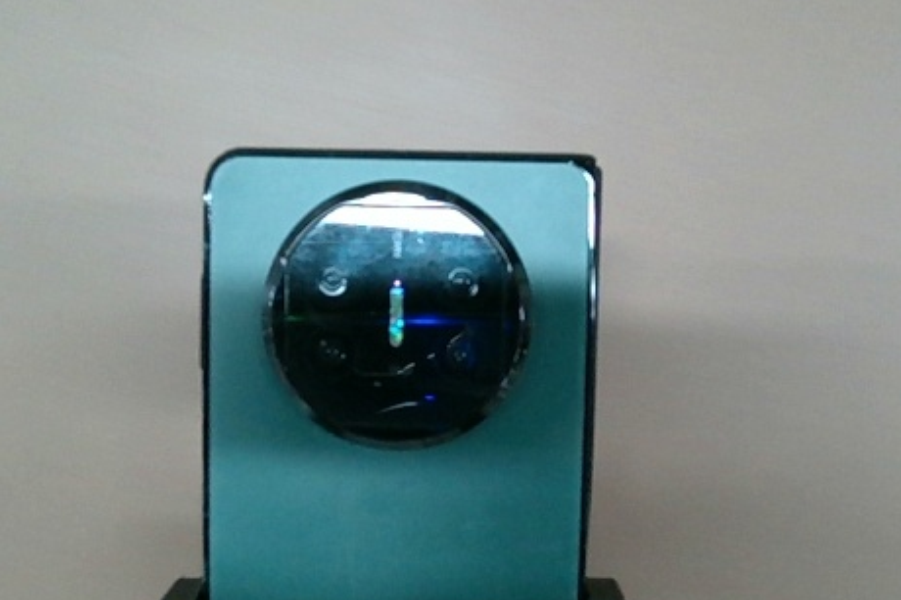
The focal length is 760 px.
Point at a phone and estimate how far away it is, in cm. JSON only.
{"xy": [400, 300], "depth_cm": 12.3}
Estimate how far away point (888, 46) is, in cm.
22.6
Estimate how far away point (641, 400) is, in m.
0.24
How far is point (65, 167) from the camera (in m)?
0.23
